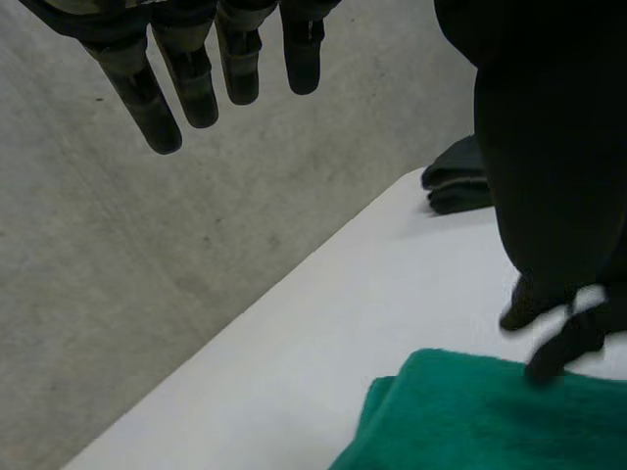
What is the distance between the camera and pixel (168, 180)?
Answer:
About 25.6 in.
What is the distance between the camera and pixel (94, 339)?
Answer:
About 22.8 in.
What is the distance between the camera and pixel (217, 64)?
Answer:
About 27.6 in.
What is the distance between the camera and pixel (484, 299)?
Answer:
About 16.3 in.
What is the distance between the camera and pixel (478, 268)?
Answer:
About 18.4 in.
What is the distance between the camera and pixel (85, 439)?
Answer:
About 22.3 in.
